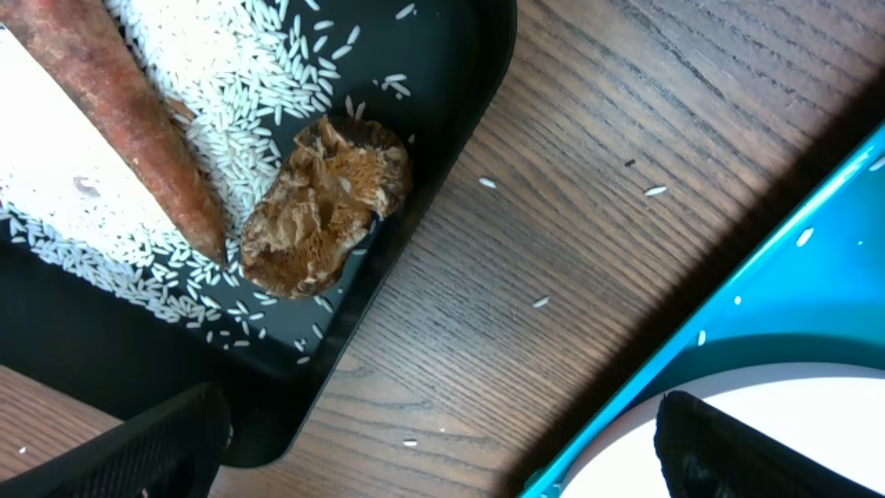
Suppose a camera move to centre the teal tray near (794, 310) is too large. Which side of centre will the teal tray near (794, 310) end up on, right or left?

left

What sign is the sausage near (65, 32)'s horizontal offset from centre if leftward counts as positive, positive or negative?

positive

